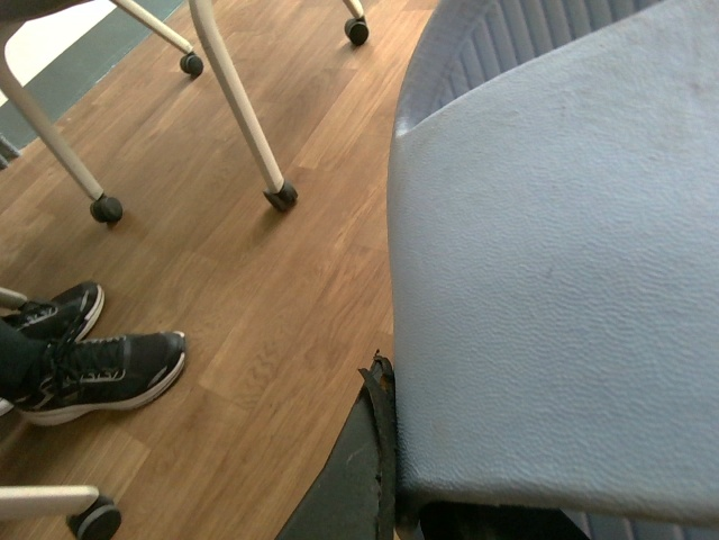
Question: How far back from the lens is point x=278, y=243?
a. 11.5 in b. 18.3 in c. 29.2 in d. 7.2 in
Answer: c

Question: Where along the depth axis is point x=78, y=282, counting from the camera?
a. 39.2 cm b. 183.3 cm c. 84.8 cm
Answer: c

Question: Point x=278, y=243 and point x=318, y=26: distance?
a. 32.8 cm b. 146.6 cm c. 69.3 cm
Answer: c

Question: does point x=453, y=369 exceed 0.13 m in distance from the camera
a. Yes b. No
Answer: b

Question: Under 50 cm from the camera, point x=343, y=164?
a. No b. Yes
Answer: a

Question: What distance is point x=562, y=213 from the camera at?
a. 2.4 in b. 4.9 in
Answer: a

